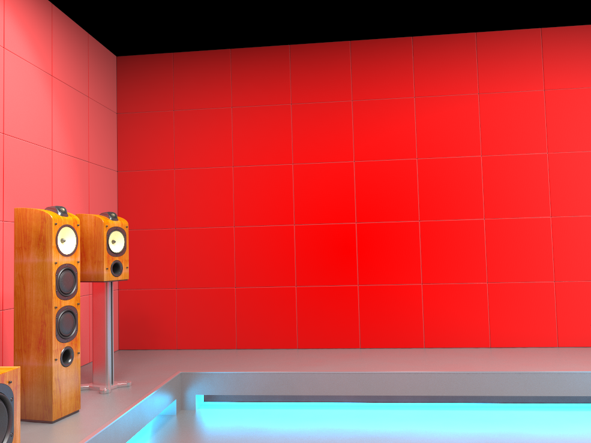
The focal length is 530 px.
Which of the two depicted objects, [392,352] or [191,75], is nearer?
[392,352]

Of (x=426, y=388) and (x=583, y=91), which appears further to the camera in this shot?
(x=583, y=91)

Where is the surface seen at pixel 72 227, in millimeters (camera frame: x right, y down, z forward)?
(-1137, 31, 2709)

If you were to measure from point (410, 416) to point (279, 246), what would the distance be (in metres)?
1.68

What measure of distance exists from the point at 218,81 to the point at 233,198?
1.00 meters

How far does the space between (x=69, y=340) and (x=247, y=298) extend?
184 centimetres

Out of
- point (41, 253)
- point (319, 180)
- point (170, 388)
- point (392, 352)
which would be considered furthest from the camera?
point (319, 180)

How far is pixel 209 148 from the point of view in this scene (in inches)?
175

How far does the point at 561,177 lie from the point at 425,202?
1059mm

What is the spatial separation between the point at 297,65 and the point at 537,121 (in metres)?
1.96

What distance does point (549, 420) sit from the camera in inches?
124

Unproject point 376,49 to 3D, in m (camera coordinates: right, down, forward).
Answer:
(0.66, -1.40, 4.34)

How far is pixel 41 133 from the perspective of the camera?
3.39 m

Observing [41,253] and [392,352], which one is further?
[392,352]

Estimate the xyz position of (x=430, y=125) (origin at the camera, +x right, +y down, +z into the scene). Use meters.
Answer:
(1.08, -0.77, 4.26)

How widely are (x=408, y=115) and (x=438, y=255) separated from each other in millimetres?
1148

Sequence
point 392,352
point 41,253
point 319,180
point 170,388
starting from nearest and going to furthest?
point 41,253
point 170,388
point 392,352
point 319,180

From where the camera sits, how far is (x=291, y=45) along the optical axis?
4.41 metres

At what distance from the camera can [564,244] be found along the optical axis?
162 inches

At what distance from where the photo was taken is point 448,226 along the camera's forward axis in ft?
13.8

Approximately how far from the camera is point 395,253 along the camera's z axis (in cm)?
424

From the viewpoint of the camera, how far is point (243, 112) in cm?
442

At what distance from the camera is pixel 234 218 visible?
4385 mm
